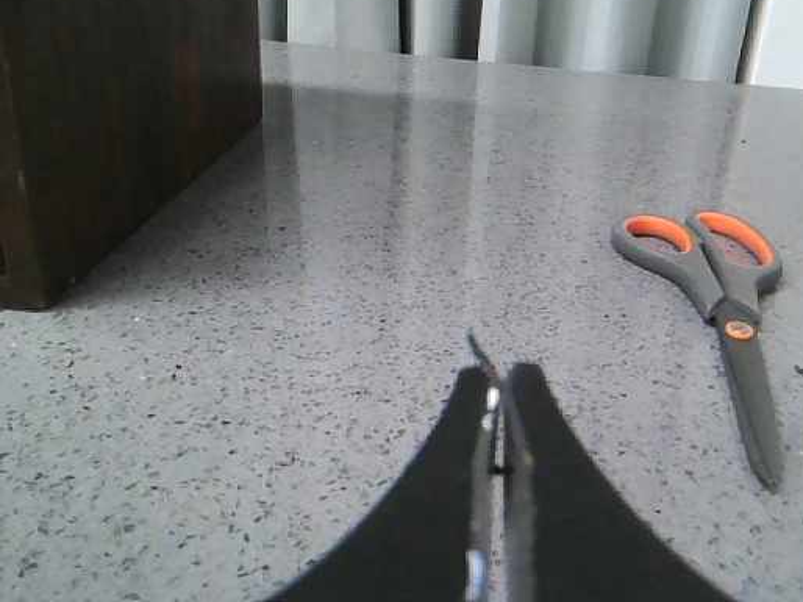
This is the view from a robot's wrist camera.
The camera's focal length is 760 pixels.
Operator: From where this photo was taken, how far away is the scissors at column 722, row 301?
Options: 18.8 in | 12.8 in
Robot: 12.8 in
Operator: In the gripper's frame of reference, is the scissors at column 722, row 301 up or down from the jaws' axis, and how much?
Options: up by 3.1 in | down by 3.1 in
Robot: down by 3.1 in
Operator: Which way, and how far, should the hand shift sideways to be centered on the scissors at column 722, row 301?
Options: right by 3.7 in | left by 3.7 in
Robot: right by 3.7 in
